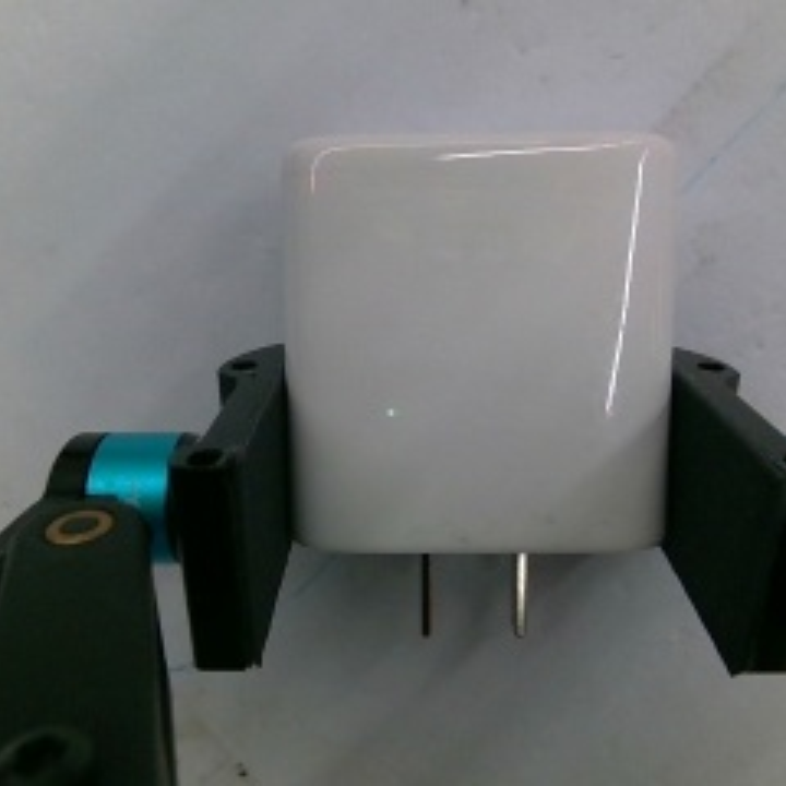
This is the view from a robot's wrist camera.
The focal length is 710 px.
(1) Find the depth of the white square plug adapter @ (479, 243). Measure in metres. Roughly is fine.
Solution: 0.08 m.
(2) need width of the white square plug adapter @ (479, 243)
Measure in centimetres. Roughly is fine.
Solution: Close to 4 cm.
